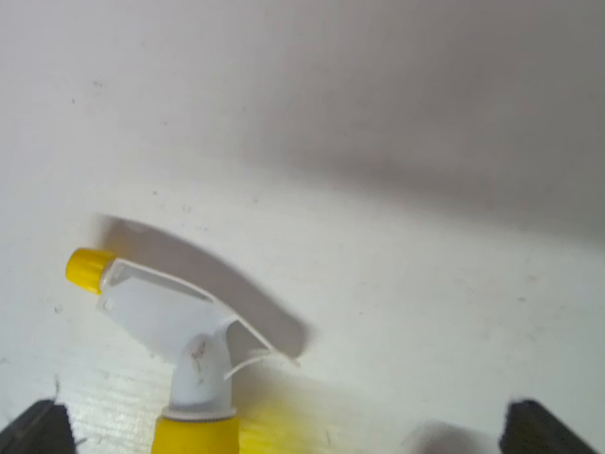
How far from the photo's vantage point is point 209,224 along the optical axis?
17.9 centimetres

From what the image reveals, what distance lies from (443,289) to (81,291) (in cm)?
14.6

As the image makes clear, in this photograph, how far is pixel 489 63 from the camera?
0.16 m

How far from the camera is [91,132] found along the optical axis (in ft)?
0.59

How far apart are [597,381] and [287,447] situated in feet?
0.38

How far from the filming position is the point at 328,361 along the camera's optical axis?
0.18 metres

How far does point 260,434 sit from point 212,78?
5.25 inches

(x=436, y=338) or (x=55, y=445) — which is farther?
(x=436, y=338)

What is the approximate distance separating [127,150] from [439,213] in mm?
126

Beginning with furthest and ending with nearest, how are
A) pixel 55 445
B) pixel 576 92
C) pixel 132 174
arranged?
pixel 132 174, pixel 576 92, pixel 55 445

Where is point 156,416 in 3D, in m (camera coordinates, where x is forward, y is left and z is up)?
(0.190, 0.060, -0.071)

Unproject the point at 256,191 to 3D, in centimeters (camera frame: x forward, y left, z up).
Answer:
(17.6, 1.8, 1.4)

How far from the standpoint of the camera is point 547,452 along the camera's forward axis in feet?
0.28

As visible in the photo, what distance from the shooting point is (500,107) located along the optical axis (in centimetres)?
16.3

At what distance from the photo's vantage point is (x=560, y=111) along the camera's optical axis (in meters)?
0.16

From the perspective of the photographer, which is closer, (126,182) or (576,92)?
(576,92)

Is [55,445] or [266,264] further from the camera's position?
[266,264]

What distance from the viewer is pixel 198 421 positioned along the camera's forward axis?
6.33 inches

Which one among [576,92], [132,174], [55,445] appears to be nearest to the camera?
[55,445]

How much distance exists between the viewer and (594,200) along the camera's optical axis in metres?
0.16

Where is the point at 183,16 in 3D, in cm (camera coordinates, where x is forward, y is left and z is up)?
(17.1, 4.8, 8.0)

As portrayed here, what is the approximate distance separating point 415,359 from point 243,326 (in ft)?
0.22

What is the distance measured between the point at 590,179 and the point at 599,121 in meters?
0.02
